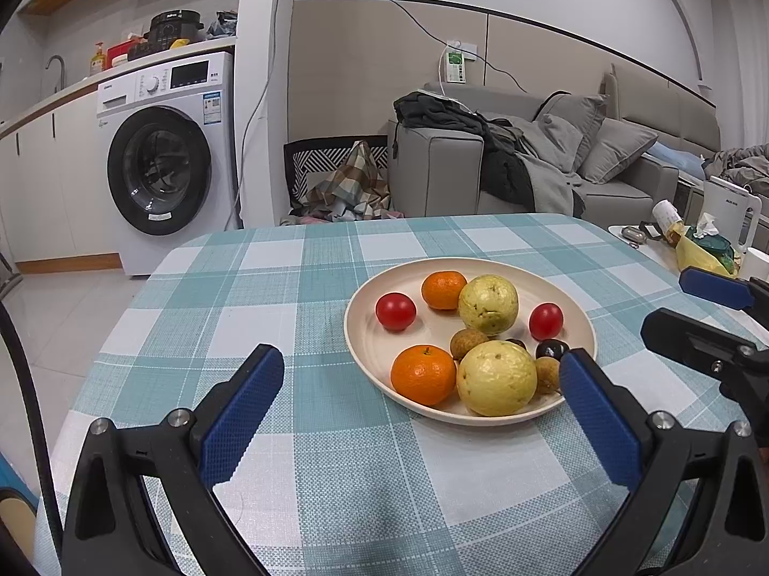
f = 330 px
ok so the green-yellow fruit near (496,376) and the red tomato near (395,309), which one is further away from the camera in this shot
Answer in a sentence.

In this photo, of the green-yellow fruit near (496,376) and the red tomato near (395,309), the more distant one is the red tomato.

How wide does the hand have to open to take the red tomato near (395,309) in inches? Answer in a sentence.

The span of the red tomato near (395,309) from edge to edge is 1.2 in.

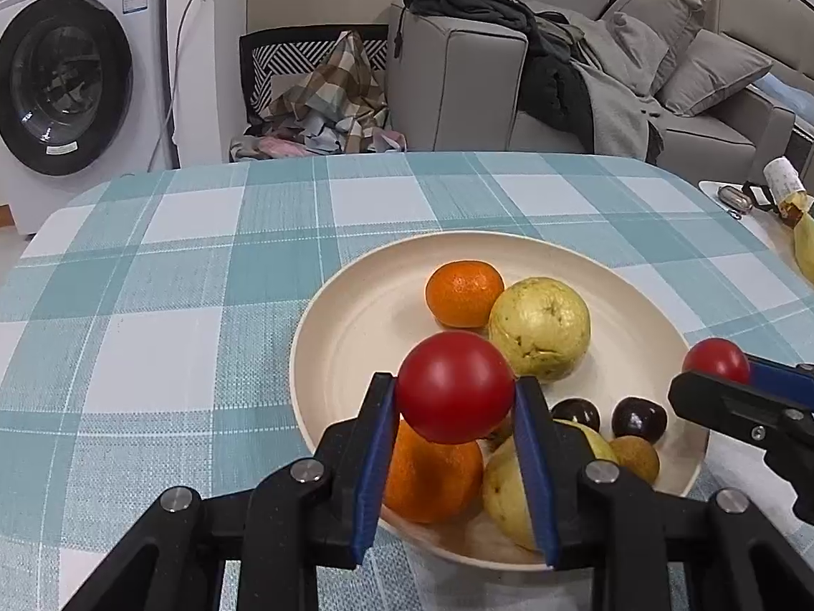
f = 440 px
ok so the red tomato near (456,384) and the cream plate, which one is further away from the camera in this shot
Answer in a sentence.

In this photo, of the red tomato near (456,384) and the cream plate, the more distant one is the cream plate.

